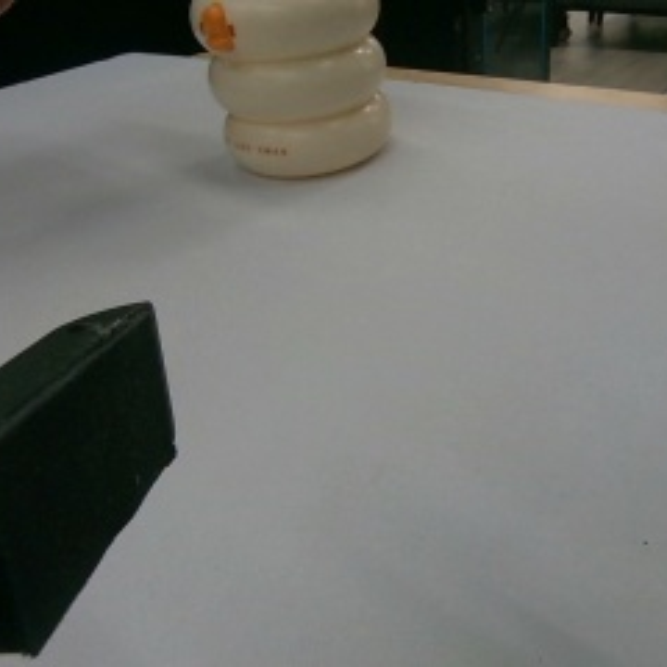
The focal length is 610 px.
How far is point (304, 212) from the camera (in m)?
0.316
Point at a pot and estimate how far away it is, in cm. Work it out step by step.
Location: (293, 84)
Endpoints: (212, 88), (382, 88)
Apparent size = 382 − 212 = 170 px
Physical size ≈ 9.3 cm
Depth = focal length × physical size / apparent size = 610 × 9.3 / 170 = 33.4 cm
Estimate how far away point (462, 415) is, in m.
0.190
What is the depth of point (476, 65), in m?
1.638
